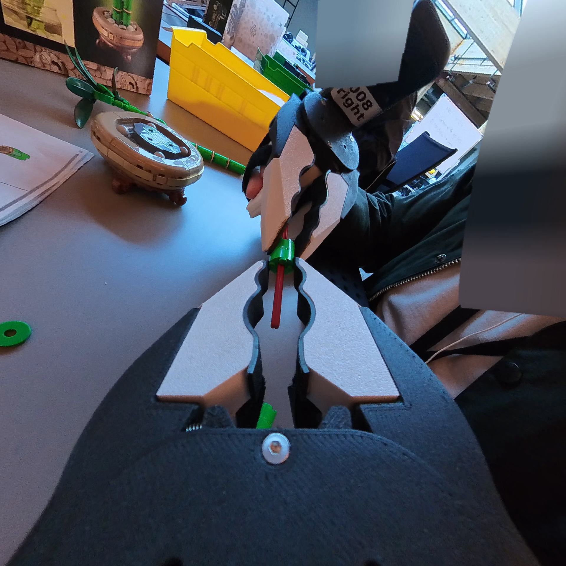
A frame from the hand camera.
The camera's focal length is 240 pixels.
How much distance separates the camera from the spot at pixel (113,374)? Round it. Roughly 6 in from the viewpoint.
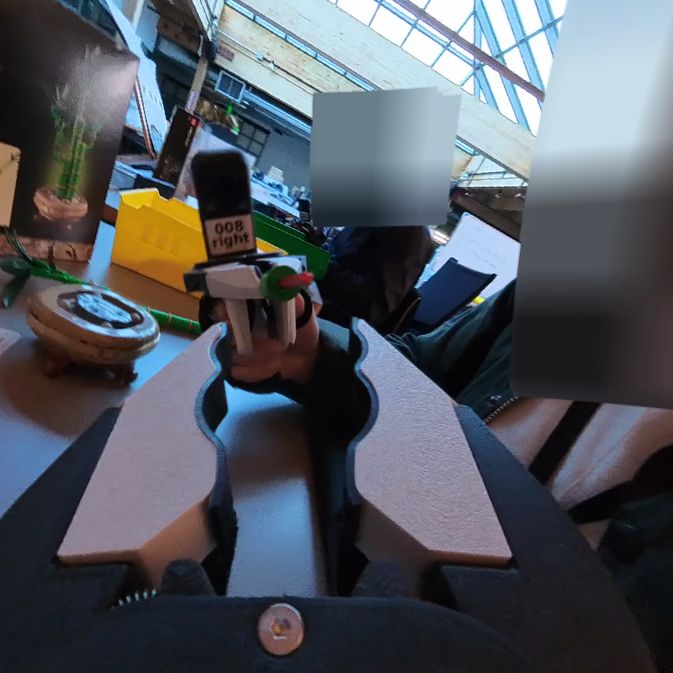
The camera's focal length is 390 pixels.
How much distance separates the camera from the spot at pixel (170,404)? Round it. Roughly 3 in from the viewpoint.
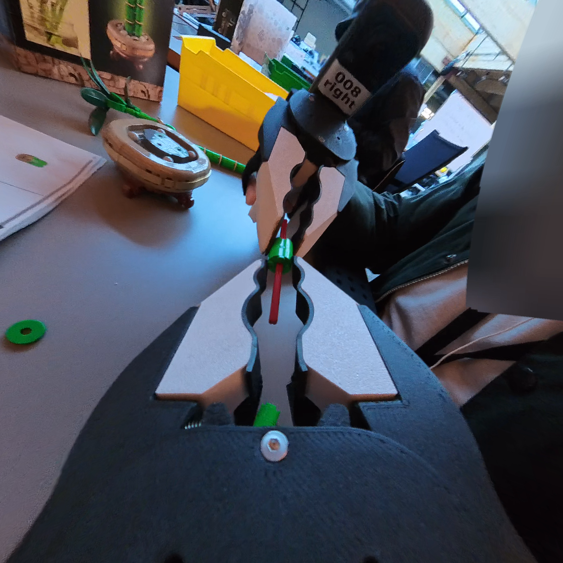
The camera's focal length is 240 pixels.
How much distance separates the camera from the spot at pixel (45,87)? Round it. Roughly 12 in from the viewpoint.
